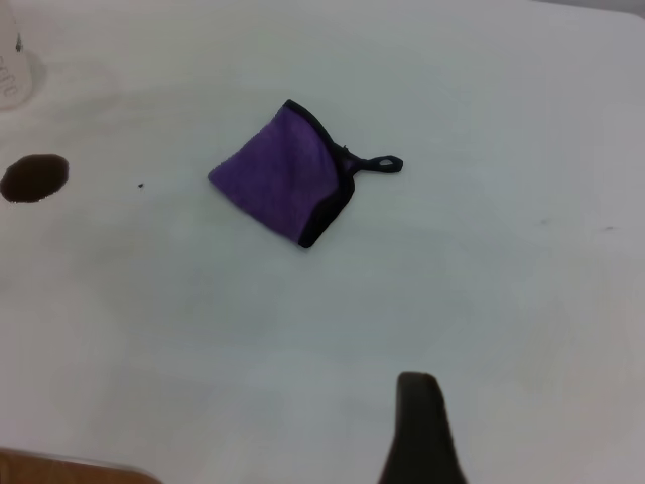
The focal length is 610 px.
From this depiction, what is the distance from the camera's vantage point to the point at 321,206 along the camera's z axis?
55.2 centimetres

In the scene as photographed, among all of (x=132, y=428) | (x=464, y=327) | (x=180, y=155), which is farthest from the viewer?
(x=180, y=155)

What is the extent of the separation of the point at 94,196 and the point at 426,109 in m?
0.337

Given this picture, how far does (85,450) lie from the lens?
450 mm

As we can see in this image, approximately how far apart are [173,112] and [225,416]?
12.40 inches

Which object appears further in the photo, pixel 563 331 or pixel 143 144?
pixel 143 144

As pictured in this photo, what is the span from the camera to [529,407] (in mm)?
475

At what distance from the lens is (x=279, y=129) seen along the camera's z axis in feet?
1.952

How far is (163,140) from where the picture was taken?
59.9cm

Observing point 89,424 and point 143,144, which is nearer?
point 89,424

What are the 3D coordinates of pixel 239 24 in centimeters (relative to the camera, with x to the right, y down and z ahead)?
(-8.6, -24.8, 68.8)

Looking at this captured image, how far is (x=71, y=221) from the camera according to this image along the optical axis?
1.803ft

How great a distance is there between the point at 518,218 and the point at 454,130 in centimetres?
11.5

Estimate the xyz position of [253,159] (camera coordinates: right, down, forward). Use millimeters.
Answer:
(-60, -83, 583)

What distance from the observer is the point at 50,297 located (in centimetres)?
51.1

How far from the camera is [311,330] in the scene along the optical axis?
502 millimetres

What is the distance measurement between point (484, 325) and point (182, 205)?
0.285 m

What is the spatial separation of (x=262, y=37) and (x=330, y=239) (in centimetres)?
26.9

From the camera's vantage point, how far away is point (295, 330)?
501mm

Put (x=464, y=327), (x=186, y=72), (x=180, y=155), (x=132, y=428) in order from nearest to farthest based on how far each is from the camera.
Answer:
(x=132, y=428) < (x=464, y=327) < (x=180, y=155) < (x=186, y=72)

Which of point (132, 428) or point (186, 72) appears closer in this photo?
point (132, 428)

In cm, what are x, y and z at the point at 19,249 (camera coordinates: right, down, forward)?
(-25.6, 0.2, 53.3)

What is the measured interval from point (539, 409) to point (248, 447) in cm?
22.3
